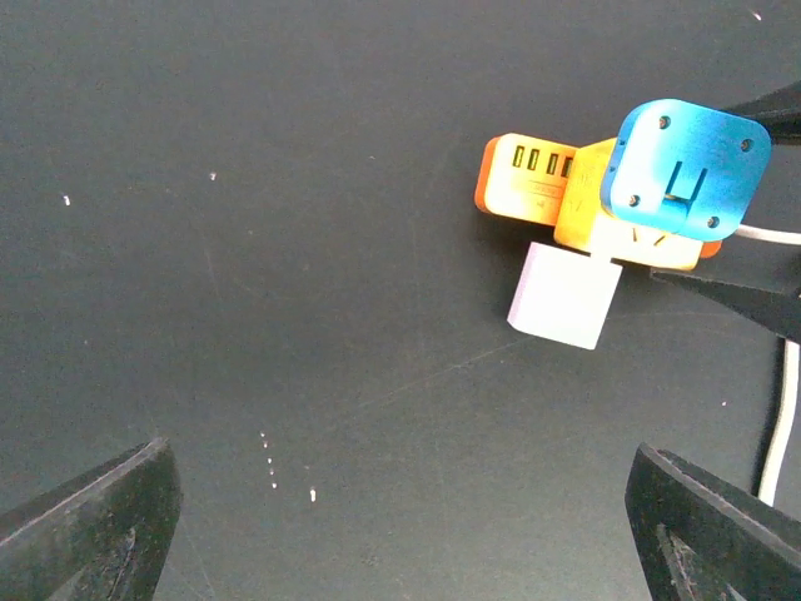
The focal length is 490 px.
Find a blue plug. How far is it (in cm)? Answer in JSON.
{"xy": [688, 163], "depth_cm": 21.9}
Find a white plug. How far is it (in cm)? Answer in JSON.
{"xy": [566, 288], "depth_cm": 27.1}
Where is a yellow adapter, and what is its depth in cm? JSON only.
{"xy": [523, 174], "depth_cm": 28.5}
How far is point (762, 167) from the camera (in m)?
0.218
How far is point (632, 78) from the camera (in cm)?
40.2
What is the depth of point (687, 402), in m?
0.301
